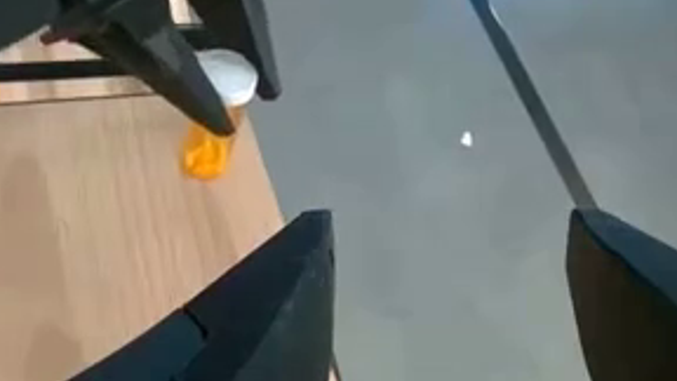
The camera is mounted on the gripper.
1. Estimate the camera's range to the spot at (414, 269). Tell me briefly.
Along the camera's viewing axis, the spot at (414, 269) is 165.8cm out.
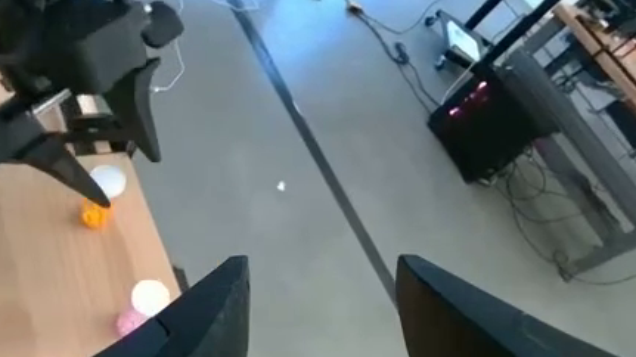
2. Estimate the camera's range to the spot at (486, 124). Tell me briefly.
Along the camera's viewing axis, the spot at (486, 124) is 259.8cm out.
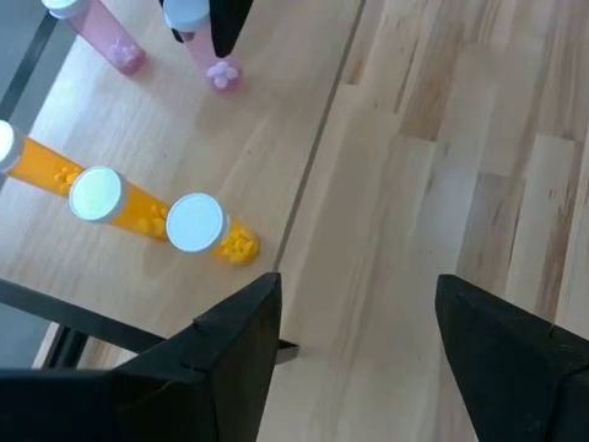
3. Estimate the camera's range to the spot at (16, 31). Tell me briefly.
Along the camera's viewing axis, the spot at (16, 31) is 168.4cm out.
